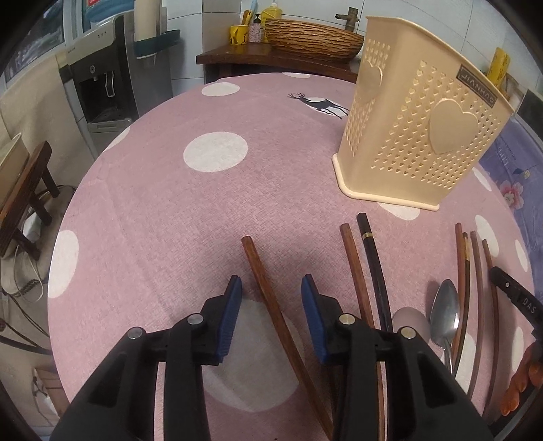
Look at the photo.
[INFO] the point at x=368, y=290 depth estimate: 13.2 cm
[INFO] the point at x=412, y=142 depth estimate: 12.1 cm
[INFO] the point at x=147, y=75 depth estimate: 50.6 cm
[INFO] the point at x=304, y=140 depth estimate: 22.2 cm
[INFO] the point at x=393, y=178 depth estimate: 15.7 cm
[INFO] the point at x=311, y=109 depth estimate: 27.3 cm
